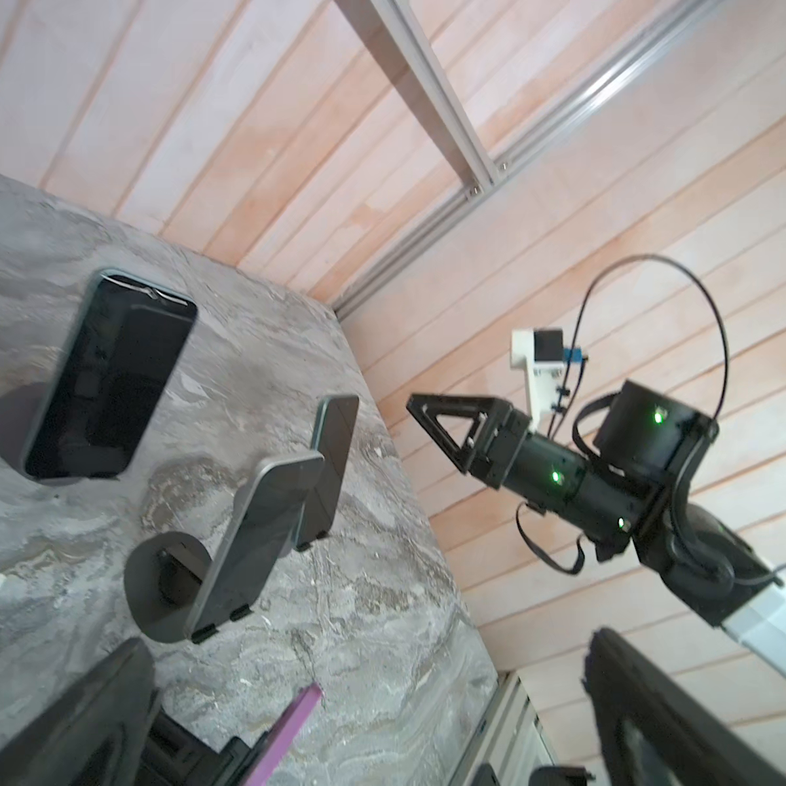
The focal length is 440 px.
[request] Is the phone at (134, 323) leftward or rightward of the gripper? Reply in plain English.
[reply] Left, that's it.
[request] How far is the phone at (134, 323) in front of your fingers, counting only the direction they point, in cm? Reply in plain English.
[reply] I'd say 20.5 centimeters.
